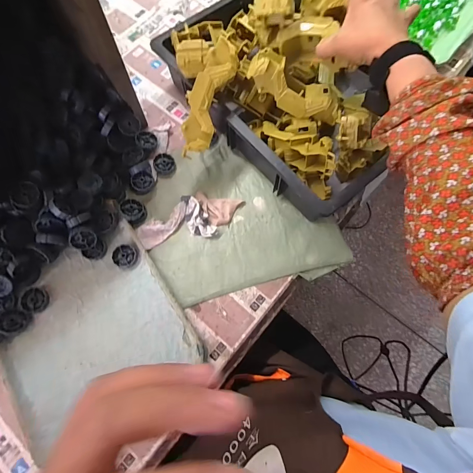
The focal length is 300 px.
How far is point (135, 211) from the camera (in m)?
0.500
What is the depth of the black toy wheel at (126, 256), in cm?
49.0
